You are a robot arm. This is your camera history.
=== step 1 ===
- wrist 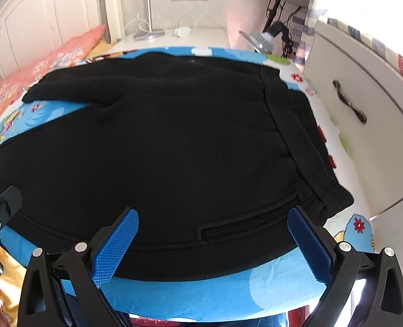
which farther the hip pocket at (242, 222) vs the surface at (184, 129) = surface at (184, 129)
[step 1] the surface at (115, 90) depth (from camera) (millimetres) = 252
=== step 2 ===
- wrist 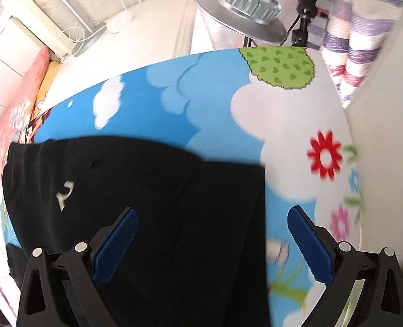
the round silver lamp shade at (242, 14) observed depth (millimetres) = 185
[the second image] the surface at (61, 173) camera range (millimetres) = 192
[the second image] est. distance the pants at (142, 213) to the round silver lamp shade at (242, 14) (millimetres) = 278
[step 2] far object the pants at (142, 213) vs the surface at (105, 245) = pants at (142, 213)
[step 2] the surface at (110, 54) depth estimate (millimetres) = 291
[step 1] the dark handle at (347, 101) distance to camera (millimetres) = 223
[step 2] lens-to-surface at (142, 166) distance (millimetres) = 157
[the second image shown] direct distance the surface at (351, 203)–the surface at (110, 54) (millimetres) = 445
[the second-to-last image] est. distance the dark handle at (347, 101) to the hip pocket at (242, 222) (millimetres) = 275
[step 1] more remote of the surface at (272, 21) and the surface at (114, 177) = surface at (272, 21)
